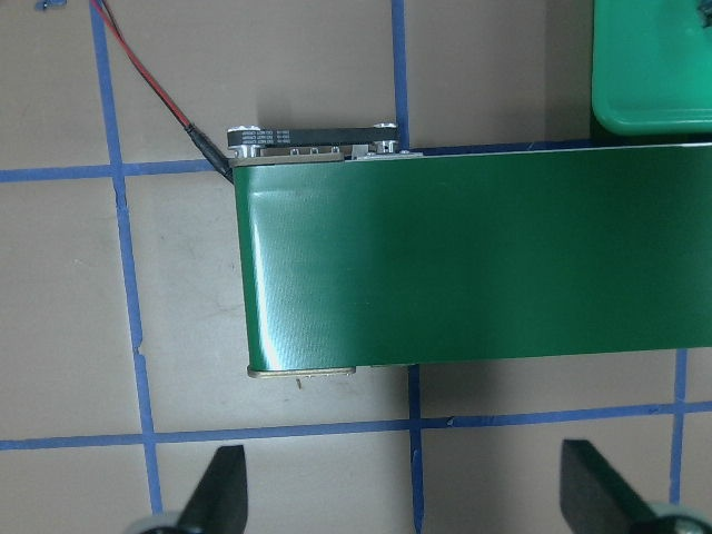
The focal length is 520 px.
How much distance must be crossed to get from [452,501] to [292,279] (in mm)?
269

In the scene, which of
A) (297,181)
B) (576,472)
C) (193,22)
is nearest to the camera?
(576,472)

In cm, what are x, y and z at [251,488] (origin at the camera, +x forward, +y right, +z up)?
(47.2, -9.8, -20.1)

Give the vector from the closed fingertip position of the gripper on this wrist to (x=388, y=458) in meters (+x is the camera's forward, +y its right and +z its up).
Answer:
(0.308, 0.015, -0.115)

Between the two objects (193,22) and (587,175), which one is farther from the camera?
(193,22)

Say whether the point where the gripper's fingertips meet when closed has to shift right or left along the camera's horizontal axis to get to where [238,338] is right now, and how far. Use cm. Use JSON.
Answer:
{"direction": "left", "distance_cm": 11.7}

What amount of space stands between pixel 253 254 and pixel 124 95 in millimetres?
181

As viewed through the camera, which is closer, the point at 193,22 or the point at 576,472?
the point at 576,472

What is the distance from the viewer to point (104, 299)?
1.452 feet

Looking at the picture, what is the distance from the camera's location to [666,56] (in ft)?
1.358

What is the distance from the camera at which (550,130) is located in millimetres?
425

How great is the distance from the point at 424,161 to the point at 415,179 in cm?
1.4

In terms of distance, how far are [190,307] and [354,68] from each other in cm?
24.2

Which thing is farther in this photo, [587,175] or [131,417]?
[131,417]

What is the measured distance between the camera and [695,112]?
418 mm

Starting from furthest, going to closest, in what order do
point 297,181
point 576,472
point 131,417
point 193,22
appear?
point 131,417 > point 193,22 > point 297,181 > point 576,472

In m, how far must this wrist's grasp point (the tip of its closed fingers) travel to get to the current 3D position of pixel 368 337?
0.214

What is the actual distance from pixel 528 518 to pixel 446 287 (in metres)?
0.264

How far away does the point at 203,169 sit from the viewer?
1.399 feet

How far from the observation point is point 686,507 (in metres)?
0.479

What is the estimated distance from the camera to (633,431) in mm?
468

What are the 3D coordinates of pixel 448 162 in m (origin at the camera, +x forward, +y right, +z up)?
(0.357, 0.062, 0.073)

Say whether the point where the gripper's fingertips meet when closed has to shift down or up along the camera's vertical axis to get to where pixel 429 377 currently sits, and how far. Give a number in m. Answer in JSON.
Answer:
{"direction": "down", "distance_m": 0.039}

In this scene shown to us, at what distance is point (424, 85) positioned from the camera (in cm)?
41.8

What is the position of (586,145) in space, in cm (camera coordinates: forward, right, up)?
(42.6, 18.8, 10.2)

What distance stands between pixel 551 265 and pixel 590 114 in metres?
0.145

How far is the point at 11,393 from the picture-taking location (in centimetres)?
45.5
